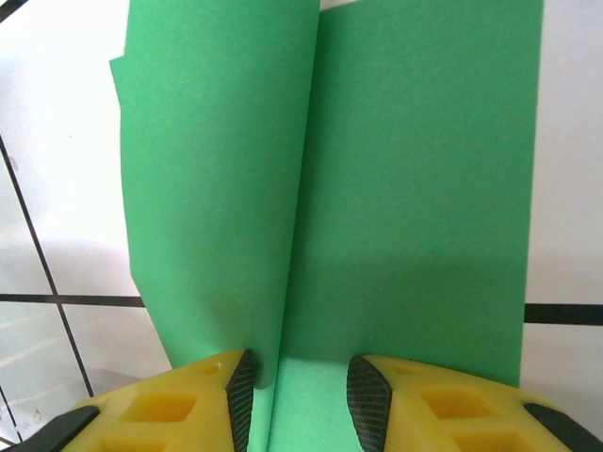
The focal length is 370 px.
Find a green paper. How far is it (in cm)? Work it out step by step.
Pixel: (409, 259)
Opposite edges: (297, 218), (527, 235)
Apparent size = sqrt((527 - 297)^2 + (235 - 218)^2) = 231 px
Real size: about 4.5 cm
Depth = focal length * real size / apparent size = 370 * 4.5 / 231 = 7.2 cm
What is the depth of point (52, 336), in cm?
16.5
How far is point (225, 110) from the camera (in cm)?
8.1
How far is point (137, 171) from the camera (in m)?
0.10
